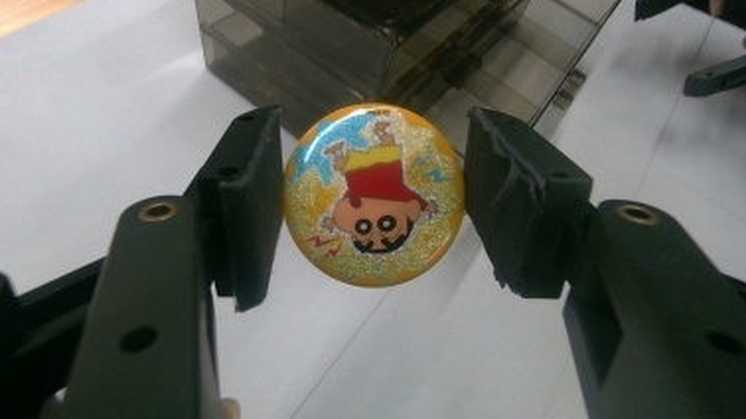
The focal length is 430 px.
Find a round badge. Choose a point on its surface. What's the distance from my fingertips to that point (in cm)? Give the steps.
Where the fingertips would meet: pixel (364, 163), depth ≈ 10.8 cm
Round badge: pixel (372, 174), depth ≈ 9.3 cm
Ahead = object depth - fingertip depth = 9.3 - 10.8 = -1.5 cm
Right of the fingertips ≈ 0.1 cm
Down from the fingertips ≈ 0.3 cm
Straight-line distance = sqrt(ahead^2 + right^2 + down^2) = sqrt((-1.5)^2 + 0.1^2 + 0.3^2) = 1.5 cm
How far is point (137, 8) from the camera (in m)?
0.320
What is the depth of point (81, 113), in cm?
26.0
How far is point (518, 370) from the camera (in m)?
0.211
